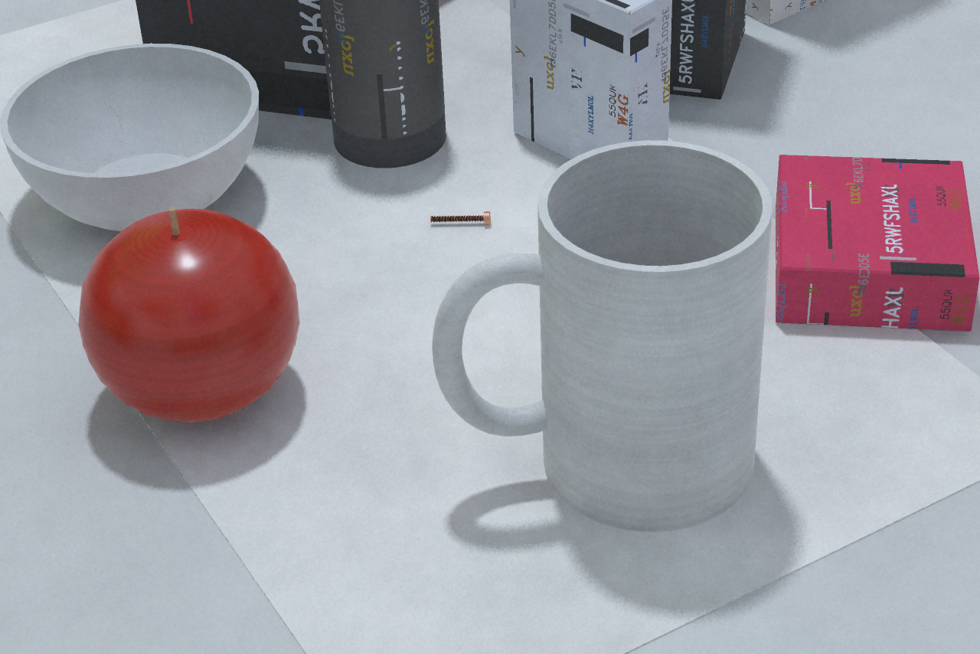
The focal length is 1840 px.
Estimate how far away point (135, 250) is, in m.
0.638
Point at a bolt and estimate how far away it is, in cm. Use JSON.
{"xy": [464, 218], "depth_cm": 76.4}
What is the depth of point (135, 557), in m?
0.619
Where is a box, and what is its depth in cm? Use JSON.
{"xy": [874, 243], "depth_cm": 70.0}
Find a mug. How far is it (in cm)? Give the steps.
Pixel: (635, 332)
Opposite edges: (585, 516), (611, 144)
Apparent size = √((611 − 585)² + (516 − 144)²) = 373 px
Physical size ≈ 12.5 cm
Depth = focal length × physical size / apparent size = 1840 × 12.5 / 373 = 61.7 cm
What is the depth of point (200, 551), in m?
0.621
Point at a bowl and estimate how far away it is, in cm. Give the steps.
Pixel: (132, 131)
Opposite edges: (15, 165), (258, 100)
Apparent size = √((258 − 15)² + (165 − 100)²) = 252 px
Physical size ≈ 10.2 cm
Depth = focal length × physical size / apparent size = 1840 × 10.2 / 252 = 74.5 cm
